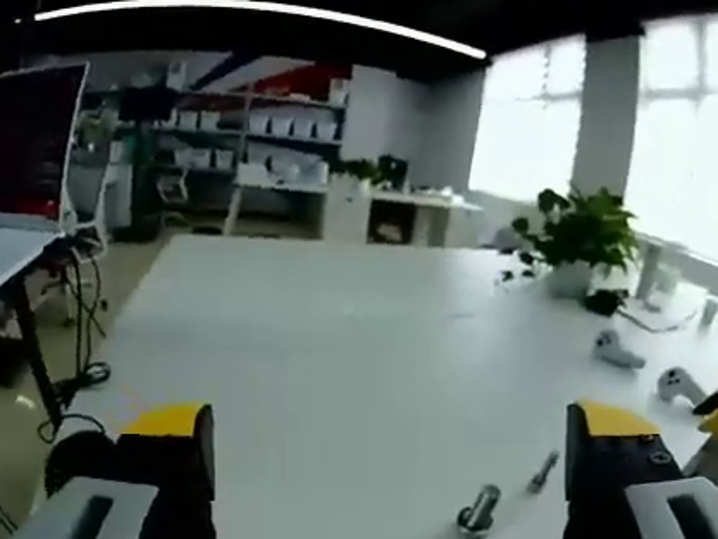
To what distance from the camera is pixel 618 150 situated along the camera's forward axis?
7.649ft

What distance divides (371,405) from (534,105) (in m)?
4.133

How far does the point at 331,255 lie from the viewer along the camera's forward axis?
3.768ft

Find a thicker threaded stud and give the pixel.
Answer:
(477, 512)

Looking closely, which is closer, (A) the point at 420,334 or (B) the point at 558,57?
(A) the point at 420,334

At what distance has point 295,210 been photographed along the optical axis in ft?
18.216

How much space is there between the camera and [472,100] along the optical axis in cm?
470.5

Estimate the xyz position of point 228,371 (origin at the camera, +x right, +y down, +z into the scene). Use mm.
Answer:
(-193, 150, 500)

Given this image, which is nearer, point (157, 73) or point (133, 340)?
point (133, 340)

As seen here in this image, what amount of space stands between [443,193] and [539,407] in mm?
3685

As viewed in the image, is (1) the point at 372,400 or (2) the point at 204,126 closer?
(1) the point at 372,400

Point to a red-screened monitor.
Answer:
[16,147]

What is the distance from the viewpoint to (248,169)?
2.955m

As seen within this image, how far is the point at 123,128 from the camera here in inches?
128.68

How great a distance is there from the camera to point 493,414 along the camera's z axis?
0.468 meters

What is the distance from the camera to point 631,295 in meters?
1.107

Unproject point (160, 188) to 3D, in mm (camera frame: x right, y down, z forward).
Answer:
(-2705, -1051, 4349)

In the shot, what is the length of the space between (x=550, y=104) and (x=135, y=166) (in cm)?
463.2

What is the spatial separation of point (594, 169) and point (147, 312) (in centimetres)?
329.3
